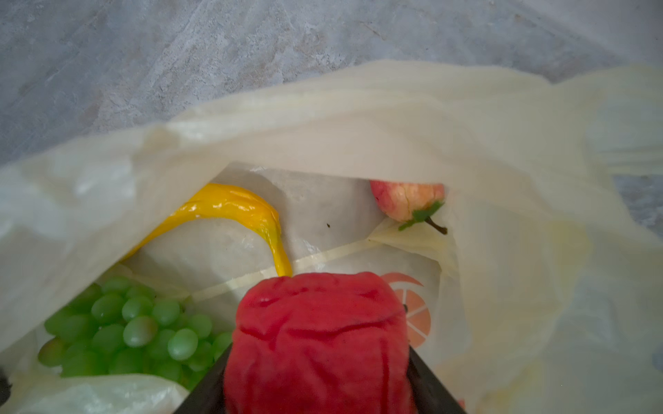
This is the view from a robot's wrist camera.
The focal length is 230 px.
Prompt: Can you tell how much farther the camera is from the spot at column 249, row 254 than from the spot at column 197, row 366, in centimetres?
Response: 3.7 cm

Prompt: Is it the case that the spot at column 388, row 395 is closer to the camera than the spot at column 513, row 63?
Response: yes

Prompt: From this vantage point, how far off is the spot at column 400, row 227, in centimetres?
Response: 20.3 cm

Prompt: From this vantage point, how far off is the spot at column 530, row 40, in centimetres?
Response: 23.9 cm

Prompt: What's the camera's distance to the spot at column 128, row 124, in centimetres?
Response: 23.4 cm

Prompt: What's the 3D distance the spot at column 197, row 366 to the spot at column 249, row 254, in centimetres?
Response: 8.7 cm

